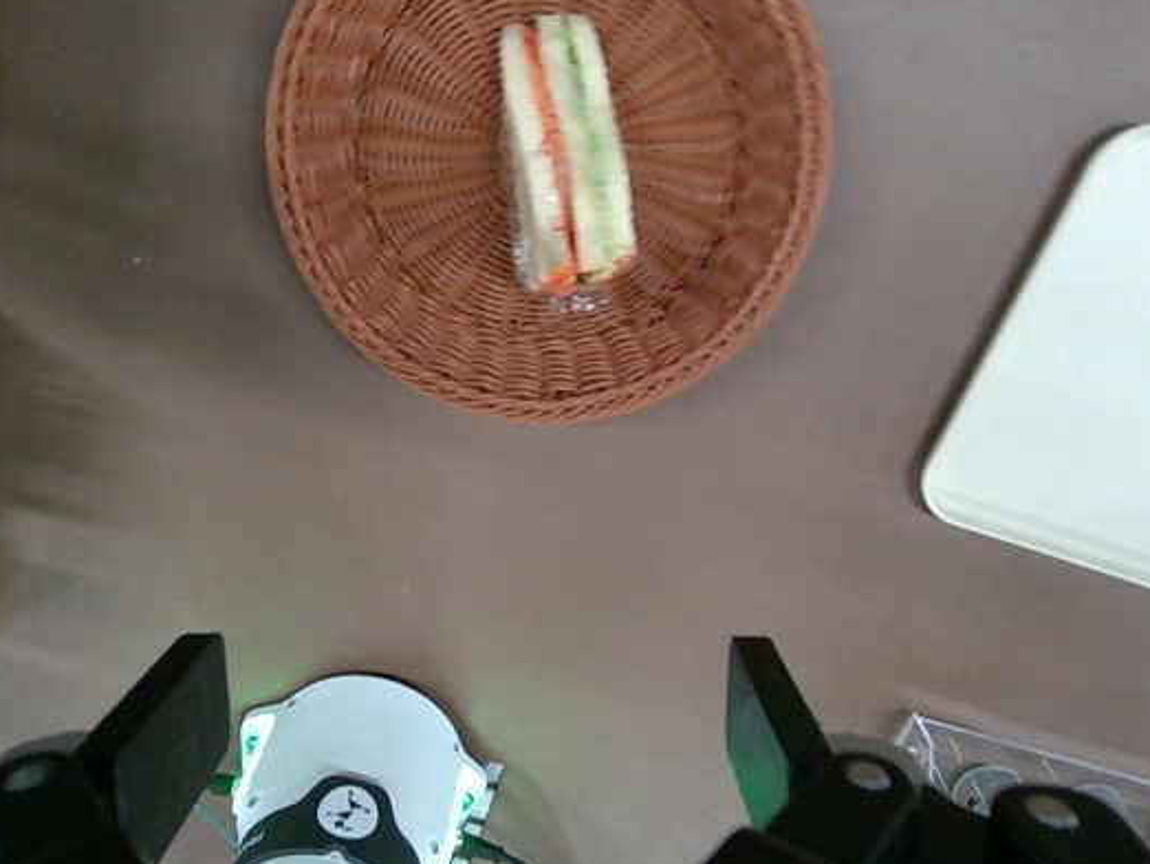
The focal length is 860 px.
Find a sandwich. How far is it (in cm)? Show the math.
Position in the image: (569, 155)
Opposite edges: (510, 157), (622, 148)
Apparent size = √((622 - 510)² + (157 - 148)²) = 112 px
Physical size ≈ 5.6 cm
Depth = focal length · physical size / apparent size = 860 · 5.6 / 112 = 43.0 cm
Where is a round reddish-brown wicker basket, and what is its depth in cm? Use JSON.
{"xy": [366, 254], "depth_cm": 49.9}
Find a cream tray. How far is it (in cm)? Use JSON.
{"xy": [1137, 430], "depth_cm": 53.8}
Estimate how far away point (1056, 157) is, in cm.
48.6
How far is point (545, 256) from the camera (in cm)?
40.1
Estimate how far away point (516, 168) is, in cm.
43.5
